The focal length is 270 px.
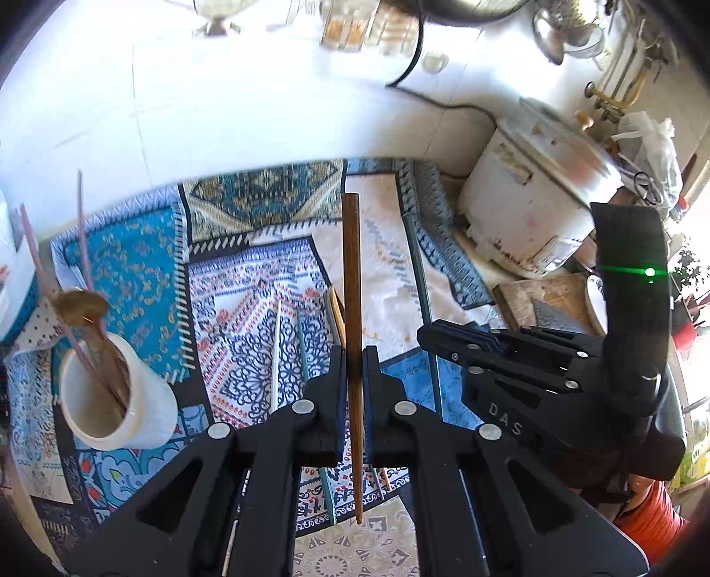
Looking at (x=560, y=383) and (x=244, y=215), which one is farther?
(x=244, y=215)

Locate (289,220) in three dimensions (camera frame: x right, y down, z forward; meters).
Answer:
(-0.094, -0.093, 0.373)

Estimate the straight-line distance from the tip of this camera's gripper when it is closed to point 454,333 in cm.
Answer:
7.0

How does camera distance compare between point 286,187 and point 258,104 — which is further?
point 286,187

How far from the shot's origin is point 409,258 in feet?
1.268

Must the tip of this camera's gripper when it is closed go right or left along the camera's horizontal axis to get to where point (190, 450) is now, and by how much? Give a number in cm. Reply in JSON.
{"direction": "left", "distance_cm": 4.5}

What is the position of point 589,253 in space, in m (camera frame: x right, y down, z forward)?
(0.518, -0.072, 0.436)

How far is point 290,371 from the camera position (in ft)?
0.854

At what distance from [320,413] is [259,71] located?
331 mm

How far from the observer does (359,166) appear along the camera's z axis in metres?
0.395

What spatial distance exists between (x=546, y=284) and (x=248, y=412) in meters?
0.519

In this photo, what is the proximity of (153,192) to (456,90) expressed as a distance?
1.520 feet

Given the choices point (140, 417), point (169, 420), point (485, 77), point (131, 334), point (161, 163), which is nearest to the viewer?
point (140, 417)

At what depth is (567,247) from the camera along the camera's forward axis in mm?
339

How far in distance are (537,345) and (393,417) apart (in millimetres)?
116

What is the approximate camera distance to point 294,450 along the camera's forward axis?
65mm

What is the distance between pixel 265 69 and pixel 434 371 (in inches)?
15.84

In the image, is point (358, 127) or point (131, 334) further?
point (358, 127)

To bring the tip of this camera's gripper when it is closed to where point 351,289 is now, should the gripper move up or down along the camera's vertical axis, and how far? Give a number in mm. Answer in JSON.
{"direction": "up", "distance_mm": 34}

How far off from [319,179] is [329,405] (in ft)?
1.181

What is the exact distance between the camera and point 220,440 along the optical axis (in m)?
0.060

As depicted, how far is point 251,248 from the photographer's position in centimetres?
32.9

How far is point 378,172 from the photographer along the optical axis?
41.6 cm

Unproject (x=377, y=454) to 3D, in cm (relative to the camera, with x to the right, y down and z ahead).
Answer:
(0.6, 4.6, 6.5)

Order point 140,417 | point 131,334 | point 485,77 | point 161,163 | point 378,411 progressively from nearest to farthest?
point 378,411
point 140,417
point 131,334
point 161,163
point 485,77

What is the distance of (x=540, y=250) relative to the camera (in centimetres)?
35.6

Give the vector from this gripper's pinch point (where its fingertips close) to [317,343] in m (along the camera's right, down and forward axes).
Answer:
(-0.040, 0.026, 0.153)
